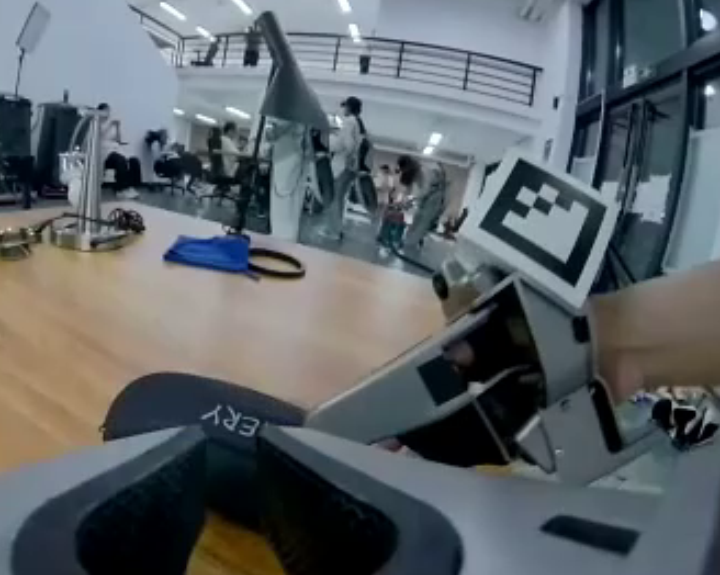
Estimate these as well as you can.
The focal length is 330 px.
Relative to the camera, the spot at pixel (336, 93) sits at a depth of 5.60 m.
The scene depth at the spot at pixel (82, 84) is 2.42 m.
Measured from the camera, the spot at pixel (235, 231) is 0.67 m away.
The depth of the spot at pixel (286, 161) is 2.59 m.
The distance between the lens and the spot at pixel (5, 106) is 1.44 m.
Along the camera's viewing axis, the spot at pixel (446, 64) is 5.38 m out.
From the spot at pixel (336, 93) to the spot at pixel (446, 64) it is 2.00 m.
